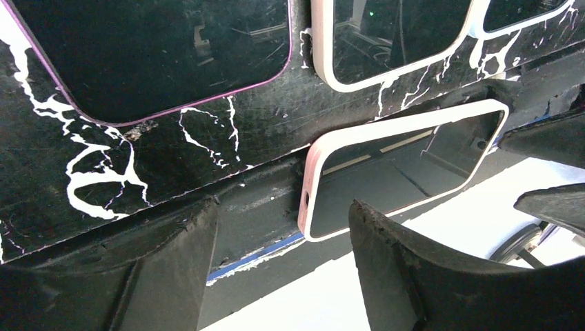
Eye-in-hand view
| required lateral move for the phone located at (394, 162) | right |
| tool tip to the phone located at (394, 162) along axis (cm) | 3.3 |
